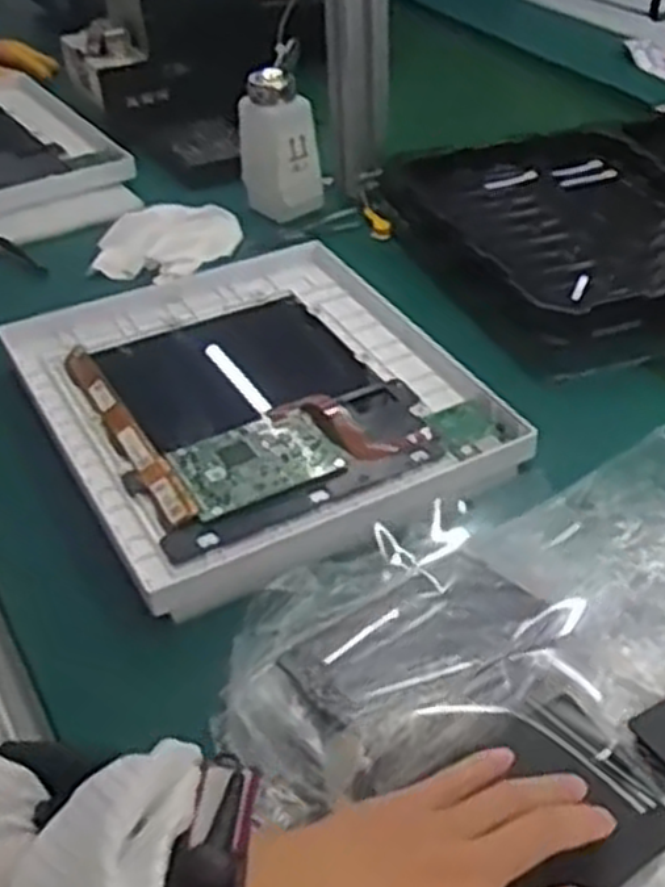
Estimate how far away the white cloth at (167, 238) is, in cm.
89.9
